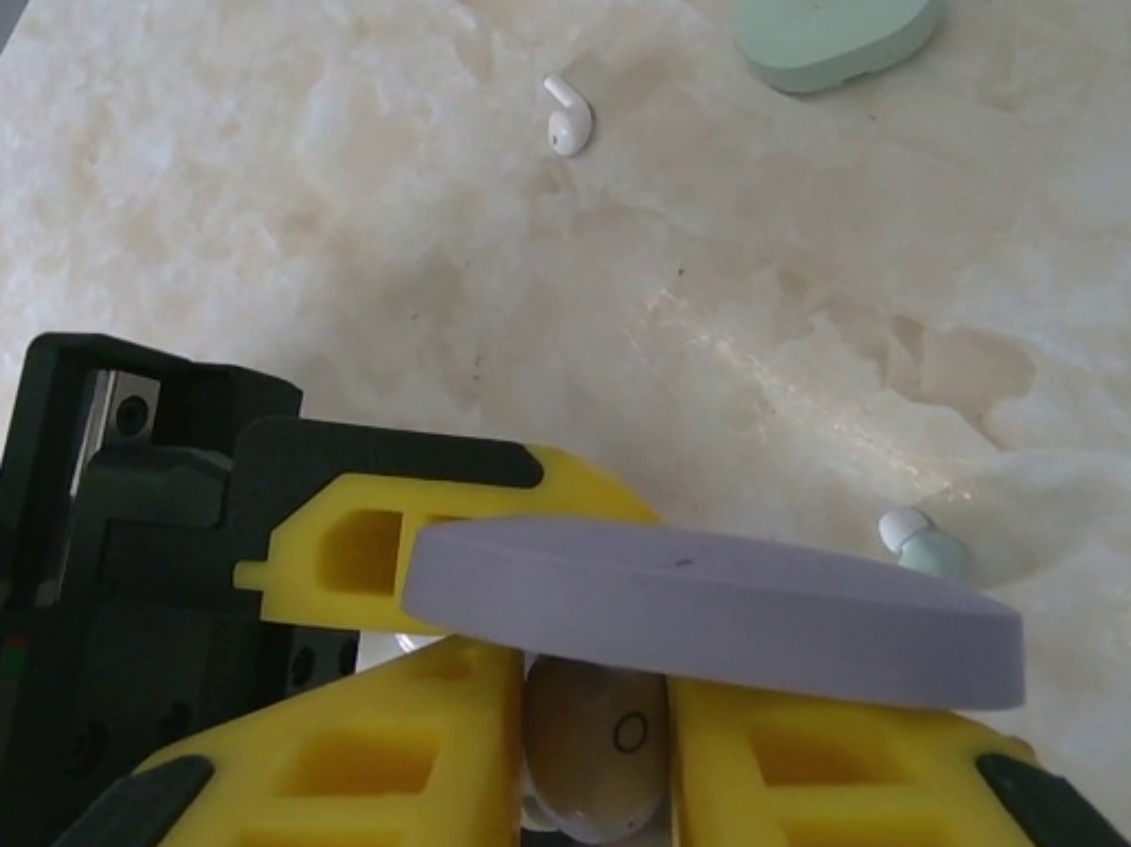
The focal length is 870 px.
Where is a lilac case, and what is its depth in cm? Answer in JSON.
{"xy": [688, 604], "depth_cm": 6.7}
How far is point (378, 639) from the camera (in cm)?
30.3
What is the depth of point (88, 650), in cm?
11.1
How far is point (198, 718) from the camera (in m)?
0.13
